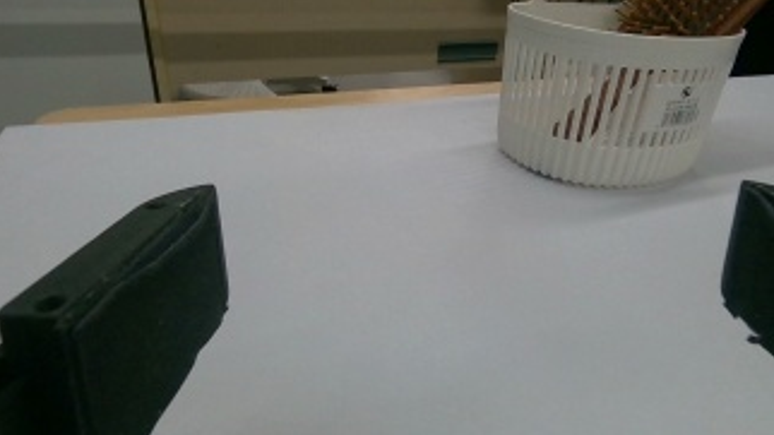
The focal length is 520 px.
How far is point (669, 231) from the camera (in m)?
0.298
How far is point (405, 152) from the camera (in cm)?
37.1
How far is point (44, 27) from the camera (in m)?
1.160
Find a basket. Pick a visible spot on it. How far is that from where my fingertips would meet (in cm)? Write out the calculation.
Where the fingertips would meet: pixel (463, 205), depth ≈ 11.4 cm
Basket: pixel (611, 92), depth ≈ 30.6 cm
Ahead = object depth - fingertip depth = 30.6 - 11.4 = 19.2 cm
Right of the fingertips ≈ 10.3 cm
Down from the fingertips ≈ -5.3 cm
Distance = sqrt(ahead^2 + right^2 + down^2) = sqrt(19.2^2 + 10.3^2 + (-5.3)^2) = 22.4 cm
